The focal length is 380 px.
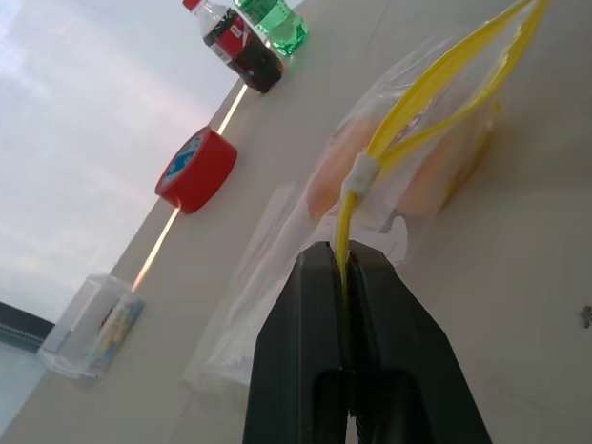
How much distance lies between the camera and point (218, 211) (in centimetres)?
44.3

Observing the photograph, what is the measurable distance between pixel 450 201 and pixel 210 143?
1.193ft

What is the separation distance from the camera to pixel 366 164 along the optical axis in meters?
0.090

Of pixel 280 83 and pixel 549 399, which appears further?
pixel 280 83

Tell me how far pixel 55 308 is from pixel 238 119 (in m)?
0.549

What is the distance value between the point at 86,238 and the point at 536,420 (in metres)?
0.853

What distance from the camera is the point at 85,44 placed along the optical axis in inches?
30.28

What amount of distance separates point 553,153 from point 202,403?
246 mm

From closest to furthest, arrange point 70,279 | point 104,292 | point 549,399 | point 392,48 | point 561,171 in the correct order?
1. point 549,399
2. point 561,171
3. point 392,48
4. point 104,292
5. point 70,279

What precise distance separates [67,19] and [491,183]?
34.82 inches

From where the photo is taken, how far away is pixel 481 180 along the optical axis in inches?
7.14

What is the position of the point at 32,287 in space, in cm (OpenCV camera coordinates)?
(-52.2, 13.0, 74.1)

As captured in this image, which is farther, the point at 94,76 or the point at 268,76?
the point at 94,76

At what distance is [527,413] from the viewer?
116 millimetres

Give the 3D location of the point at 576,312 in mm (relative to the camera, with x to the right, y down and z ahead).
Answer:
(93, 30, 122)

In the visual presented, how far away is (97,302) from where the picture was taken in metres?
0.474

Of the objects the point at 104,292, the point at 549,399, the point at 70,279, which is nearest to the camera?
the point at 549,399

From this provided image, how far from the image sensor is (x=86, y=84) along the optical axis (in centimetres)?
77.7

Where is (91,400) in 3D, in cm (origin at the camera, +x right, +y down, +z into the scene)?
(-21.6, 18.9, 39.3)

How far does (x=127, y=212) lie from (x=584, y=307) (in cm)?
85.8

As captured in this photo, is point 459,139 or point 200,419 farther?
point 200,419

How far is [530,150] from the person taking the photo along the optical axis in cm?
17.1

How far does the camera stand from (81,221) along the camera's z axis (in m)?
0.785
